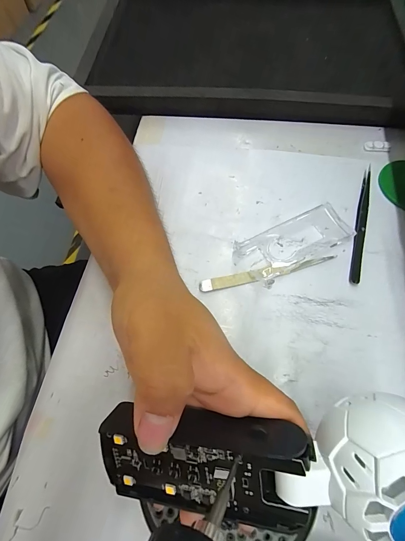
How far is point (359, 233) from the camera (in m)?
0.275
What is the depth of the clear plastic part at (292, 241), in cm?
27.0
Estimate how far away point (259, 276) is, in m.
0.256
